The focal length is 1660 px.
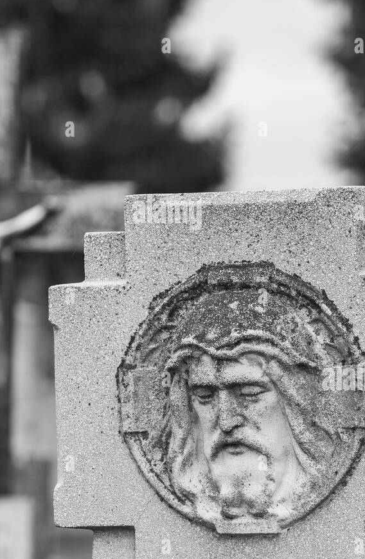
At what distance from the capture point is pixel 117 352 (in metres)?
4.95

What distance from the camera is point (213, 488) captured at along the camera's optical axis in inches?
192

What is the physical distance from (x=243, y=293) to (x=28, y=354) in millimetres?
9440

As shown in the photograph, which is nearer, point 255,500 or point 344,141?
point 255,500

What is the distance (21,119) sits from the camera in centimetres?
1134

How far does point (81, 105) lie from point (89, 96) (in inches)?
6.4

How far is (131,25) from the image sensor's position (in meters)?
22.4

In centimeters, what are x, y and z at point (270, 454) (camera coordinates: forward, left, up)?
(484, -26, -51)

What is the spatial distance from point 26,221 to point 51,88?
36.8 feet

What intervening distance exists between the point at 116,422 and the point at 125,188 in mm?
6352

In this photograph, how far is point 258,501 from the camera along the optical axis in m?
4.81

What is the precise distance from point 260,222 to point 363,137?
1636 cm

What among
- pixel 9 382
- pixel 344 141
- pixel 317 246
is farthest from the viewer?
pixel 344 141

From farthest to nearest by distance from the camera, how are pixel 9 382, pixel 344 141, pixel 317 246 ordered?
pixel 344 141, pixel 9 382, pixel 317 246

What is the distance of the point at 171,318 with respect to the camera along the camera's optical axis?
4914 millimetres

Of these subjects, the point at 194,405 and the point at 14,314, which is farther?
the point at 14,314

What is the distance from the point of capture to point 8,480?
426 inches

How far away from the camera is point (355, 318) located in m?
4.71

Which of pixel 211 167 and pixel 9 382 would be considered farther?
pixel 211 167

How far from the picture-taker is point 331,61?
2188cm

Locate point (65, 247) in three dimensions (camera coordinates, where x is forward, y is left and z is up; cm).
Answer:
(1082, 76, 21)

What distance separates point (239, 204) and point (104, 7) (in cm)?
1799

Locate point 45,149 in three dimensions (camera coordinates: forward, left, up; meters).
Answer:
(21.61, 1.78, 1.70)
